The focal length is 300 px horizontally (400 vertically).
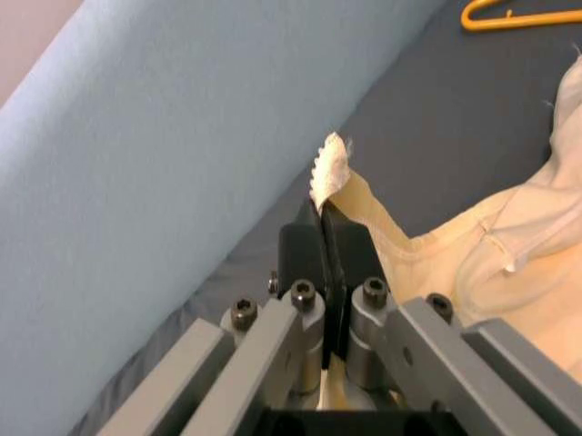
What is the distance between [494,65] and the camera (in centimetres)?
43.9

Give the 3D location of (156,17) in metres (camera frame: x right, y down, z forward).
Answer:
(-0.181, -0.210, 0.406)

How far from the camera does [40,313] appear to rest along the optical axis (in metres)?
0.520

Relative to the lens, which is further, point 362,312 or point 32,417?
point 32,417

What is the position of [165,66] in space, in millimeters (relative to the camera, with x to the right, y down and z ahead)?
(-182, -170, 435)

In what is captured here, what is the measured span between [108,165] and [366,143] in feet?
1.391

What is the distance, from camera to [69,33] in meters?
0.406

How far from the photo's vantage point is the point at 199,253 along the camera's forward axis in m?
0.606

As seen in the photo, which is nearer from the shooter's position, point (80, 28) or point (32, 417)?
point (80, 28)

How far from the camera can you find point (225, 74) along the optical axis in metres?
0.474

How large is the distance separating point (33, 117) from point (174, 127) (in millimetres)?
184

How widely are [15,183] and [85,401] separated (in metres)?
0.415

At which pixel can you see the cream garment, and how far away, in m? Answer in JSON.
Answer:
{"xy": [332, 170], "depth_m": 0.137}

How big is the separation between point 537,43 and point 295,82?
359 mm

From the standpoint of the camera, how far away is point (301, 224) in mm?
120

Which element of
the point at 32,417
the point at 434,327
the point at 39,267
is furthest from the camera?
the point at 32,417

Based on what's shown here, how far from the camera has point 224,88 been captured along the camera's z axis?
483 millimetres

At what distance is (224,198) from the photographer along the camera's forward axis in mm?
573
